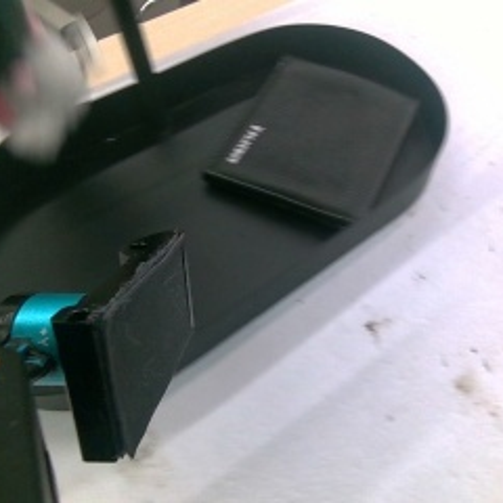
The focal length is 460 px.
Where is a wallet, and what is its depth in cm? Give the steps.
Pixel: (317, 135)
Edges: (254, 115), (392, 165)
Apparent size = √((392 − 254)² + (165 − 115)²) = 147 px
Real size ≈ 9.0 cm
Distance from the camera = focal length × real size ÷ apparent size = 460 × 9.0 ÷ 147 = 28.2 cm
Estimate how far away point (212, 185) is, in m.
0.267
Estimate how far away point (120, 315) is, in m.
0.074
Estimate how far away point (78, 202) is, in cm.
25.6
